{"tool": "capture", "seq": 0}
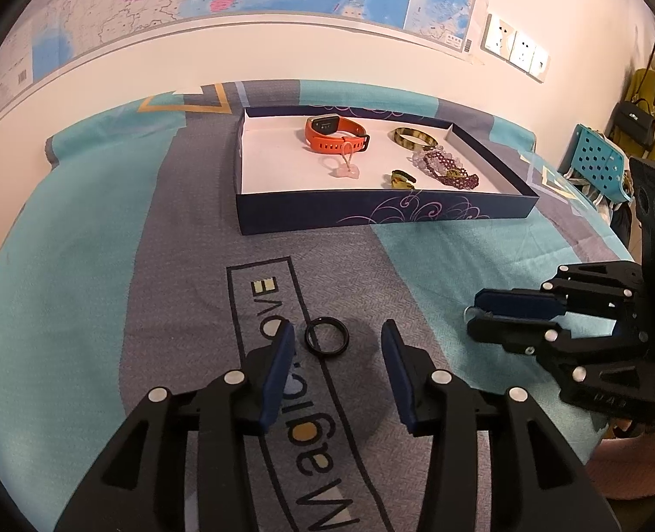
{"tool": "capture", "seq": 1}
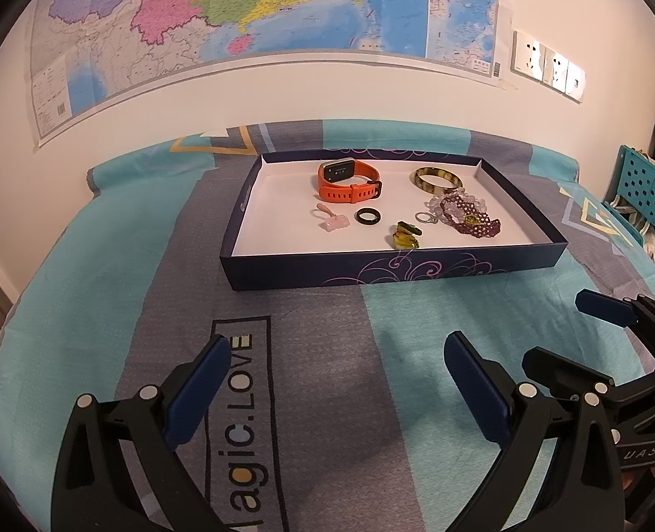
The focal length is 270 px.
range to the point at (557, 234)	18.5 cm.
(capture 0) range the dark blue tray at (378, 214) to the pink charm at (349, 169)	7.3 cm.
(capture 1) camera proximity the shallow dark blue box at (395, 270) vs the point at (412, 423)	The point at (412, 423).
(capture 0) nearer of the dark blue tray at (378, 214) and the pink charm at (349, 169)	The dark blue tray.
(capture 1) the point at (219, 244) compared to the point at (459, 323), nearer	The point at (459, 323).
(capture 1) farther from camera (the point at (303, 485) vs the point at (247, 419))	The point at (247, 419).
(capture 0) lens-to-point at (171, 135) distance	26.6 cm.
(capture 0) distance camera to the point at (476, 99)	40.4 cm.
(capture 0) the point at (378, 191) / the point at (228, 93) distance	28.6 cm.
